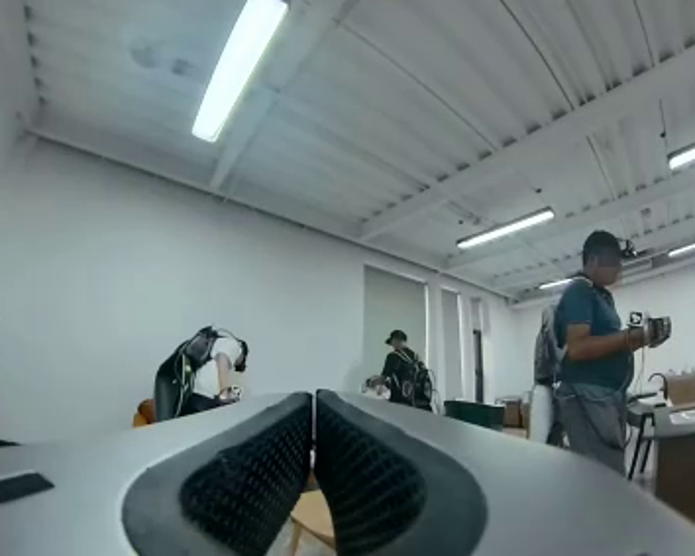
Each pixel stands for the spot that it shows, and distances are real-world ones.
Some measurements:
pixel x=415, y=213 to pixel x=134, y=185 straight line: 3.21 metres
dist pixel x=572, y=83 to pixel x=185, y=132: 3.38 metres
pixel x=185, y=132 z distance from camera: 2.37 metres
